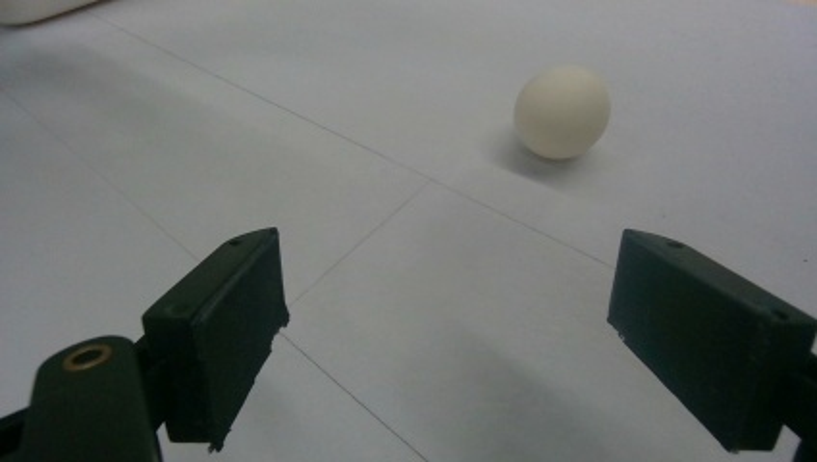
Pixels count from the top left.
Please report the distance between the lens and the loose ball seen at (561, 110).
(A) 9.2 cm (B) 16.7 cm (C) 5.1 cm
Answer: (B) 16.7 cm
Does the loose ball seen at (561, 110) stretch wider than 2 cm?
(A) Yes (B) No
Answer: (A) Yes
